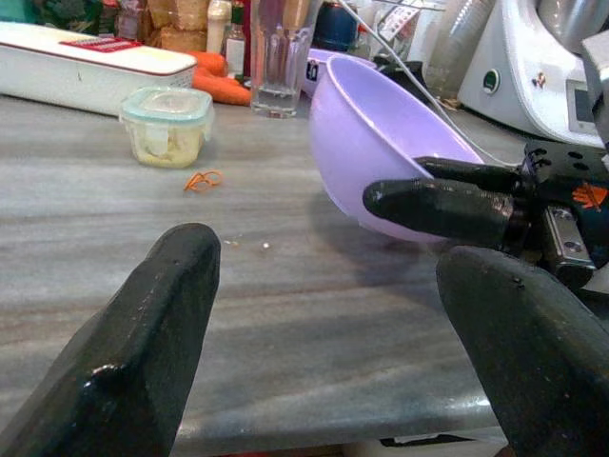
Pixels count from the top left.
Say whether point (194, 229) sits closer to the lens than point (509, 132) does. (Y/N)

Y

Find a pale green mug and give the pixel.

I can't see the pale green mug here.

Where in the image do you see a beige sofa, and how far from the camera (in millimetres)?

I'd need a view that shows the beige sofa, and this one doesn't.

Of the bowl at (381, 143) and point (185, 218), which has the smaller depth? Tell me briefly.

The bowl at (381, 143) is nearer the lens.

